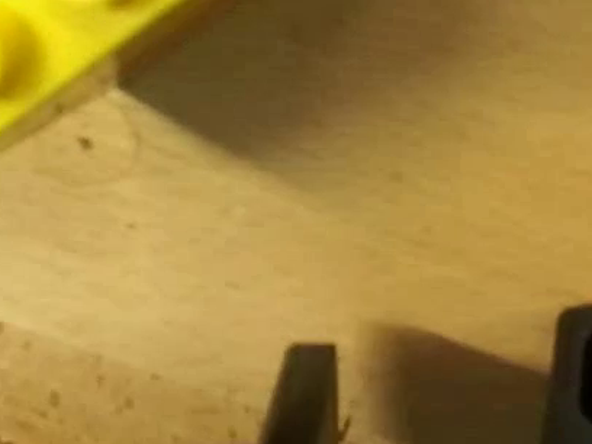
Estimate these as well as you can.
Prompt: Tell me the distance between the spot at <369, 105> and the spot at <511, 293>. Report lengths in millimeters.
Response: 36 mm

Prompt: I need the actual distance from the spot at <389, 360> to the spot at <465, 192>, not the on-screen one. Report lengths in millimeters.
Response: 32 mm

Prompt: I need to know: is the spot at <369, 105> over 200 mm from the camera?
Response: nope

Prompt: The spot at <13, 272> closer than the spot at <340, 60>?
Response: nope

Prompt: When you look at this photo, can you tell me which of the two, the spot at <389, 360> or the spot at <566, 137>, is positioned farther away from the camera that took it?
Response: the spot at <389, 360>

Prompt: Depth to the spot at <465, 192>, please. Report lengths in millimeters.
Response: 157 mm

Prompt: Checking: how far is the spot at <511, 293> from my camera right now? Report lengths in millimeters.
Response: 161 mm

